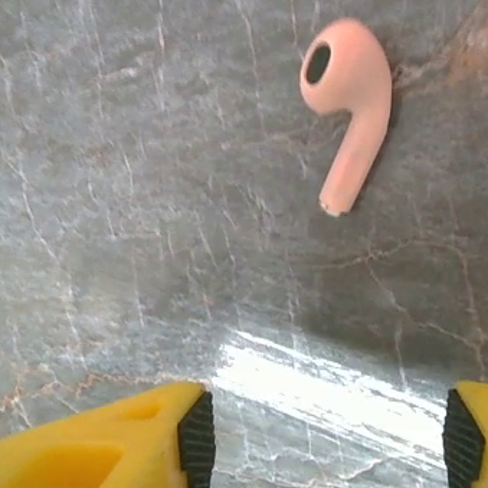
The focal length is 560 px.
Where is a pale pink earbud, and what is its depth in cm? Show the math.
Pixel: (344, 66)
Edge pixels: (335, 21), (363, 183)
Size in the image = sqrt((363 - 335)**2 + (183 - 21)**2) = 164 px
Actual size ~ 2.9 cm
Distance = focal length * actual size / size in the image = 560 * 2.9 / 164 = 9.9 cm
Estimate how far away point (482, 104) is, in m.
0.092
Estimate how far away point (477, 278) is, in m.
0.097
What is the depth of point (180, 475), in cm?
7.6
